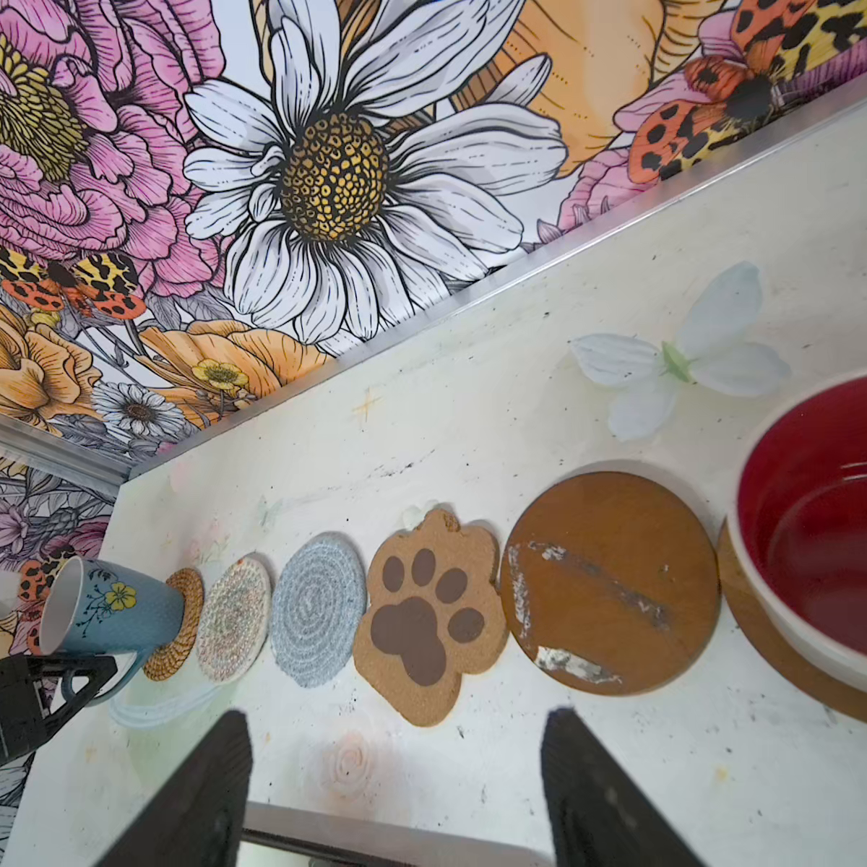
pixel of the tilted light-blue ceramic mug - (124, 608)
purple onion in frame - False.
